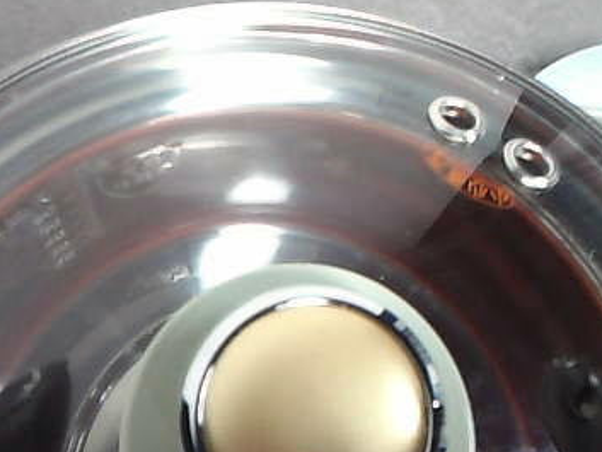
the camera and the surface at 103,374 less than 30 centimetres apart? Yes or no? yes
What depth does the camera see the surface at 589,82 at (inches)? Maybe 15.3 inches.
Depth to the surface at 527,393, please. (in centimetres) Somewhere near 21.4 centimetres.
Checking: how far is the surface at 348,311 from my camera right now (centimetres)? Depth: 13.6 centimetres.
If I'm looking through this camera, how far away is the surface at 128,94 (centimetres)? 21.5 centimetres or so.
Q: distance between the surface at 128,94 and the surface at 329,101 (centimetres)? That's roughly 5.6 centimetres.
